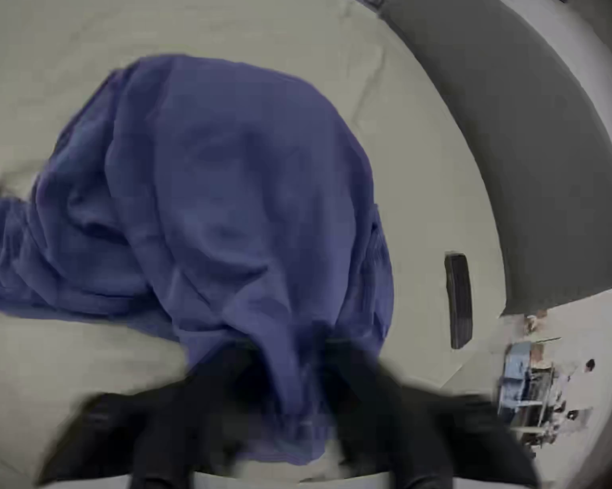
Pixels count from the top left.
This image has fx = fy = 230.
Of the spot at (466, 108) and the spot at (387, 55), the shallower in depth is the spot at (387, 55).
In this image, the depth of the spot at (470, 110) is roughly 0.550 m.
Measured from the camera, the farther of the spot at (380, 58) and the spot at (412, 69) is the spot at (412, 69).
In this image, the depth of the spot at (445, 57) is roughly 0.554 m.
The distance separating the spot at (387, 55) and the spot at (380, 58) is roughly 0.058 m.
